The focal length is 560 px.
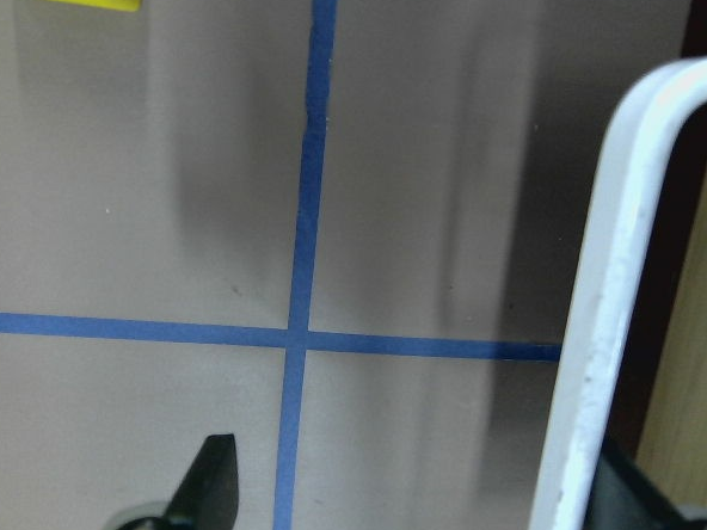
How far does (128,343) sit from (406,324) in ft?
0.465

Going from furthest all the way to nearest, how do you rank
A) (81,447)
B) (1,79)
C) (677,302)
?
(81,447), (1,79), (677,302)

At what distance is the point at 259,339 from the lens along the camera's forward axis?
28.7 cm

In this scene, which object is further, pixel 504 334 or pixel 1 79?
pixel 504 334

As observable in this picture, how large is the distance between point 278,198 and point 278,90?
5.0 centimetres

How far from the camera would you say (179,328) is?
281 millimetres

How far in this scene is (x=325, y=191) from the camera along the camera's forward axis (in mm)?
269

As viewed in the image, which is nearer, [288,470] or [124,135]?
[124,135]

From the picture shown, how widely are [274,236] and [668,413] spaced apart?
180mm

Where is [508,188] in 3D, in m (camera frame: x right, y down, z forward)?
(0.077, -0.038, 0.279)

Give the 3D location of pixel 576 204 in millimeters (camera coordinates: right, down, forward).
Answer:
(114, -31, 286)

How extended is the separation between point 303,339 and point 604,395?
0.181m

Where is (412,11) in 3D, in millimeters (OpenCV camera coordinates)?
(26, -113, 249)

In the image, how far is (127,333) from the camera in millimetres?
279

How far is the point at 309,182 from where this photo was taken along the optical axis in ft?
0.874

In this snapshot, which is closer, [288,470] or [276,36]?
[276,36]

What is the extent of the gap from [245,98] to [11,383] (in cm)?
18.4

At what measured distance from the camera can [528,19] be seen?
256mm

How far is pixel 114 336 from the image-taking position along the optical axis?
27.8 cm

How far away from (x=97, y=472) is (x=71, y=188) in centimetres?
15.3

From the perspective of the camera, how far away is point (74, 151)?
25.2 cm

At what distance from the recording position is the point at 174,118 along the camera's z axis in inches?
9.97

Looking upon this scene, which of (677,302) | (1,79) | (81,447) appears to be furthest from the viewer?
(81,447)
